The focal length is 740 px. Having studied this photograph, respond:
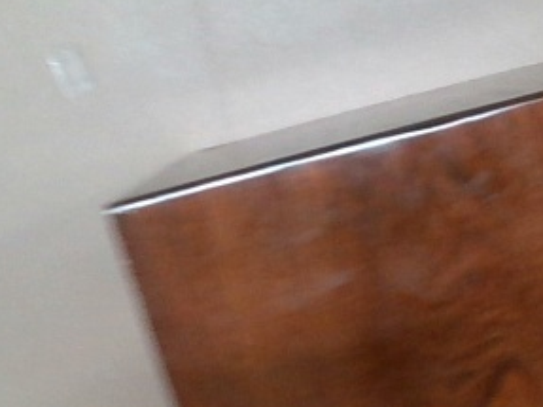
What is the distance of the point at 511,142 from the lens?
31.2 centimetres

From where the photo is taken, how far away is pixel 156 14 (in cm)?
52.0

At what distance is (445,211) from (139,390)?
1.115ft

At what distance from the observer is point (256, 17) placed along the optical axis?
51.6cm

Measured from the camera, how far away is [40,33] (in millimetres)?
526

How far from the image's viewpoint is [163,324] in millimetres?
335

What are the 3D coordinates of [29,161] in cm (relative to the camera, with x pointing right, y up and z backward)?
(-17.2, 2.8, -54.2)

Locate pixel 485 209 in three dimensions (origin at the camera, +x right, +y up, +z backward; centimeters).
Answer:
(9.4, -0.3, -31.7)

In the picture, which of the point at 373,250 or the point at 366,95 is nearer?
the point at 373,250

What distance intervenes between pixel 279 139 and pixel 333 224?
0.132m

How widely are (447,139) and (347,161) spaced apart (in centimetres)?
4.4

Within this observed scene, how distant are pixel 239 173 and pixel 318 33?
222mm

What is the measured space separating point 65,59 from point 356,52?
0.200 m

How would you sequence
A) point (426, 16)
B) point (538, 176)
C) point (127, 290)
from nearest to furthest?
point (538, 176)
point (426, 16)
point (127, 290)

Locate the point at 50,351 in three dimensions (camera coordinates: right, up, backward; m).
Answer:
(-0.170, -0.115, -0.567)

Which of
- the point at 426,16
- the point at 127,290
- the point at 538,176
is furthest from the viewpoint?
the point at 127,290

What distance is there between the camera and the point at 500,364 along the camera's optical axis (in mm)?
328

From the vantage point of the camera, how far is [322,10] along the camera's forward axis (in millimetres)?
512

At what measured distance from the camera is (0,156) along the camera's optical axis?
54.3 cm

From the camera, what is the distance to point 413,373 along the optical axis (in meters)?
0.332

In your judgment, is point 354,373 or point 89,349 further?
point 89,349

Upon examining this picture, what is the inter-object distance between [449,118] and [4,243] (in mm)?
369

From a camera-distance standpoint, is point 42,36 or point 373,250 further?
point 42,36
